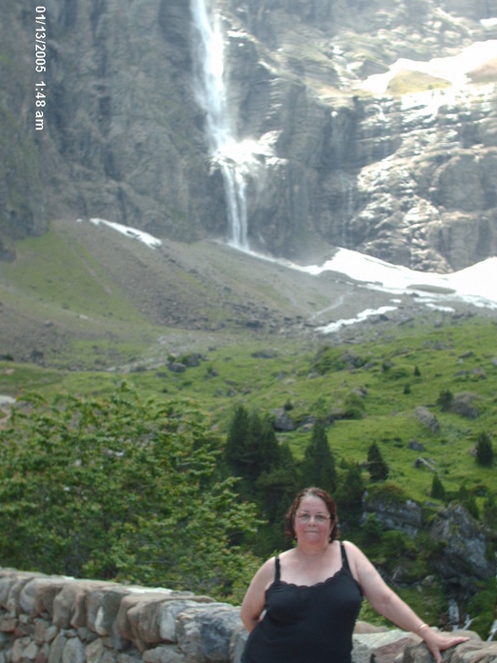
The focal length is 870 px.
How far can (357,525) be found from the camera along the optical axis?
56749 mm

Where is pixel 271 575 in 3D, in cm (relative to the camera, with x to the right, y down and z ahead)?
(19, 197, 699)

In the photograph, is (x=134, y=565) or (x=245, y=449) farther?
(x=245, y=449)

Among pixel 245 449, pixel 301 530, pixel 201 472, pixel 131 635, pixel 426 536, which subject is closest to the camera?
pixel 301 530

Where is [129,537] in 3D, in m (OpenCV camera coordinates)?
(-2.86, 4.98, 21.03)

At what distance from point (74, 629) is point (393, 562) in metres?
44.1

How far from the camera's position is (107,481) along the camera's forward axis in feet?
67.8

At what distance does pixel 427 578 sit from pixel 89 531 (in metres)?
34.1

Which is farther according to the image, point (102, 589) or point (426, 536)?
point (426, 536)

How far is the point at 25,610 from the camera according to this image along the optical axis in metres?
11.5

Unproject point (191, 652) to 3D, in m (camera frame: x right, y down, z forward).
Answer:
(-0.57, 3.23, 8.74)

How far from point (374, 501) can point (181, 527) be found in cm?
3526

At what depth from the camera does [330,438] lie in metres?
74.4

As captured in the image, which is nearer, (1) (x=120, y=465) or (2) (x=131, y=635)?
(2) (x=131, y=635)

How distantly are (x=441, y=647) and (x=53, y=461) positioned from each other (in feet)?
51.1

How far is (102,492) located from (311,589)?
1474 cm

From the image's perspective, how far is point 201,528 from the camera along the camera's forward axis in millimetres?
24067

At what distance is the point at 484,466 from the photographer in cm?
6580

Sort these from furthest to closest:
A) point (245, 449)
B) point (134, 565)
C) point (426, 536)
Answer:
point (245, 449) > point (426, 536) > point (134, 565)

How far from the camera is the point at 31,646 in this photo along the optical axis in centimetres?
1144

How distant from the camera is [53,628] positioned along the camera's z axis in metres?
11.0

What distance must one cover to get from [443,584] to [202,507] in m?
30.1

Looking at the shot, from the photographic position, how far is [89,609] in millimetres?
10261
